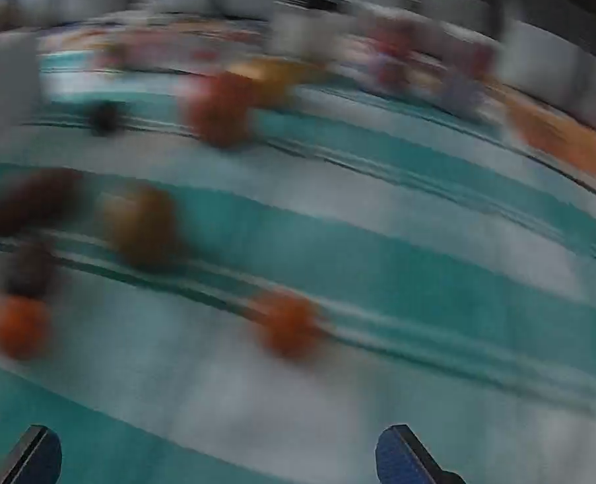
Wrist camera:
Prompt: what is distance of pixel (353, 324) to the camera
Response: About 8.2 inches from the camera.

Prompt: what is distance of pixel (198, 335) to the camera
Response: About 7.3 inches from the camera.

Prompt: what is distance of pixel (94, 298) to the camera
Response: About 7.6 inches from the camera.

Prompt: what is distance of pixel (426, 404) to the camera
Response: About 7.0 inches from the camera.

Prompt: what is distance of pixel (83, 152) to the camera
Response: About 12.0 inches from the camera.

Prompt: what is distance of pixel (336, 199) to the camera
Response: About 11.5 inches from the camera.

